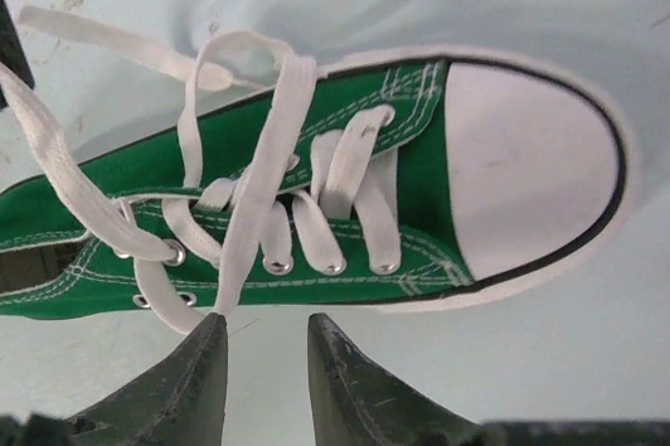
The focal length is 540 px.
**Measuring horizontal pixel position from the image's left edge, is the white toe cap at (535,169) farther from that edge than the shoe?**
yes

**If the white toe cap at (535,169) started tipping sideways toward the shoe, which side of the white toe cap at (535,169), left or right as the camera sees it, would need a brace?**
left

